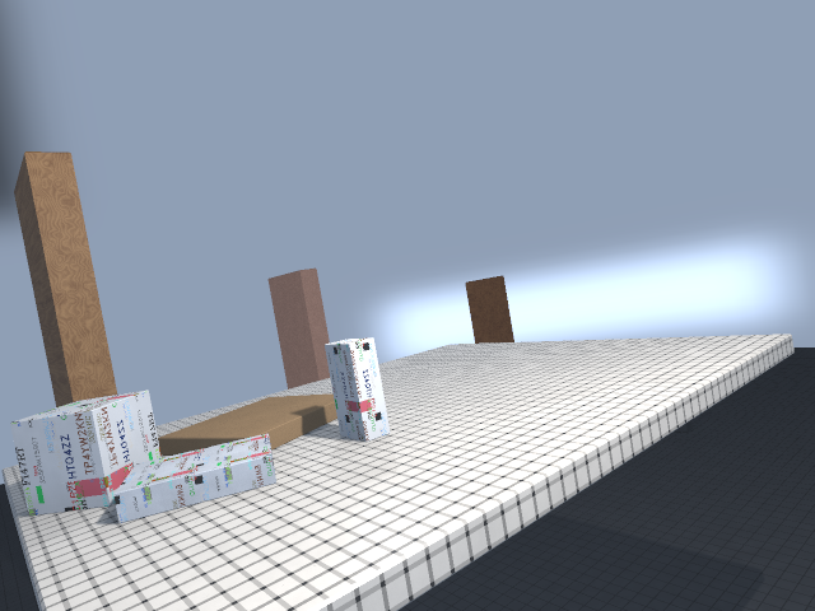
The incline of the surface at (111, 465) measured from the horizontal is 90 degrees.
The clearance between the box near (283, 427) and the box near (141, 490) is 1.3 cm.
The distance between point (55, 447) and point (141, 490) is 12.5 cm.
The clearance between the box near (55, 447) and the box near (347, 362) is 20.5 cm.
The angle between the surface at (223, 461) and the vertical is 88 degrees.
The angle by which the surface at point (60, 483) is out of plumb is 0 degrees.
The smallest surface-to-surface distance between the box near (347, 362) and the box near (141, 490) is 8.3 cm.
